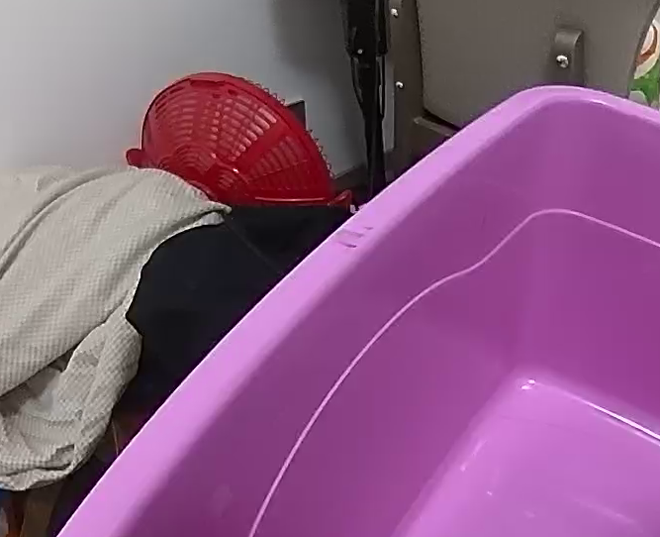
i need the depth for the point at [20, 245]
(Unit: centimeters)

69.9 cm

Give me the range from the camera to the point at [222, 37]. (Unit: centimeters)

108.6 cm

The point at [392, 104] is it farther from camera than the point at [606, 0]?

yes

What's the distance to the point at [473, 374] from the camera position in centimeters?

30.5 cm

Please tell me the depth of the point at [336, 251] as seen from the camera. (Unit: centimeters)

17.9 cm

